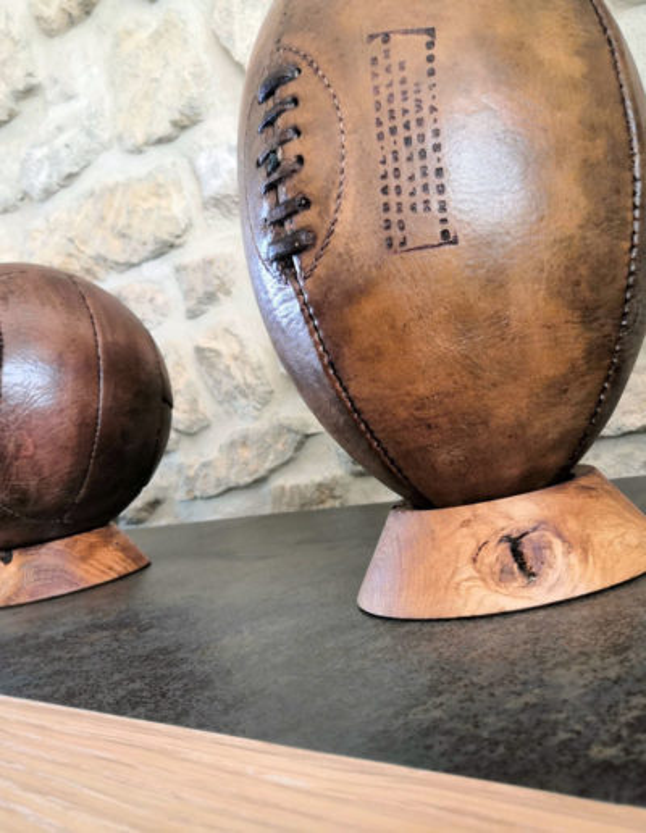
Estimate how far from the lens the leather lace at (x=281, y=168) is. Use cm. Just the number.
59.2
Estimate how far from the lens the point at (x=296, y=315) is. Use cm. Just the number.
60.8
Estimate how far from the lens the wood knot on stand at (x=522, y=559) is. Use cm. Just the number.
58.6
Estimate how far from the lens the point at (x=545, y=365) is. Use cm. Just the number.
57.9
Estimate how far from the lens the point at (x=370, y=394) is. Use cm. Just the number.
59.6
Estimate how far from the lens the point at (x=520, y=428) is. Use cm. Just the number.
58.8
